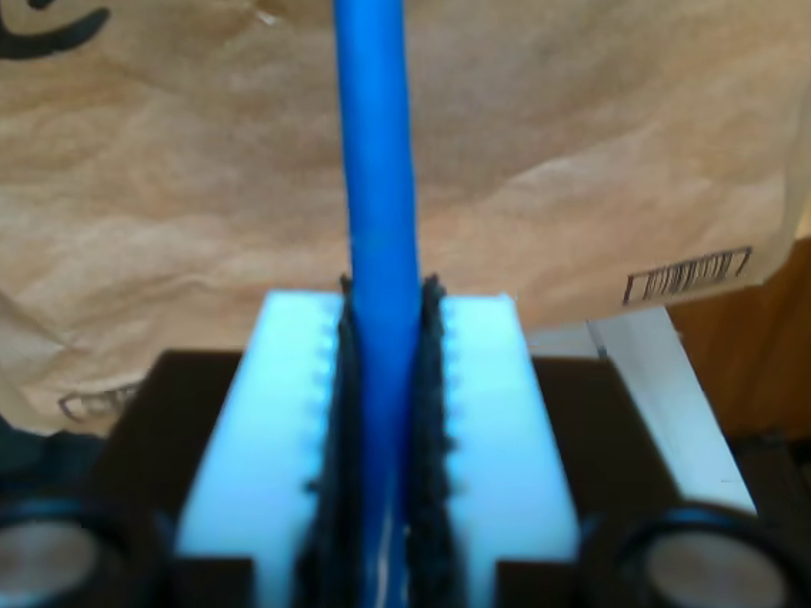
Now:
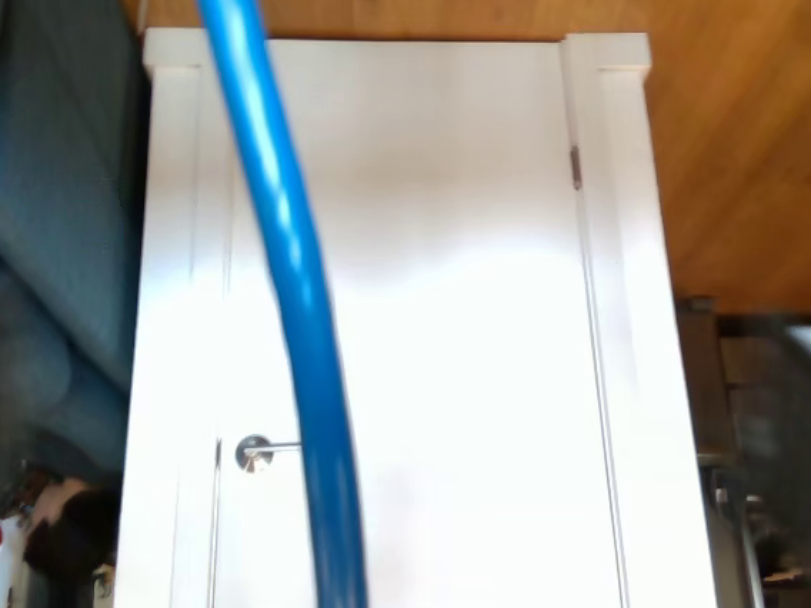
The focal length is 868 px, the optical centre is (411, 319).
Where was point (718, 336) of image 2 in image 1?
[798, 466]
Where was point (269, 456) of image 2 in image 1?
out of view
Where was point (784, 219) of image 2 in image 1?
out of view
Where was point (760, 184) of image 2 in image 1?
[790, 323]
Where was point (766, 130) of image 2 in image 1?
[779, 277]
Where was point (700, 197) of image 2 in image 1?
[735, 347]
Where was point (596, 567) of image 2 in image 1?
out of view
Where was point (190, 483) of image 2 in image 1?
out of view
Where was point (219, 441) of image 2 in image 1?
out of view
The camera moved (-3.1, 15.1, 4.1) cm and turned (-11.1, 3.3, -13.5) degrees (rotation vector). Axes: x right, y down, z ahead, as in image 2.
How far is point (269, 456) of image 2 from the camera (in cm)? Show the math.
Same point in image 1: out of view, so can't triangulate
Estimated depth ~ 161.9 cm
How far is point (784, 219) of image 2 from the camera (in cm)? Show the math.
Same point in image 1: out of view, so can't triangulate
Estimated depth ~ 277.1 cm
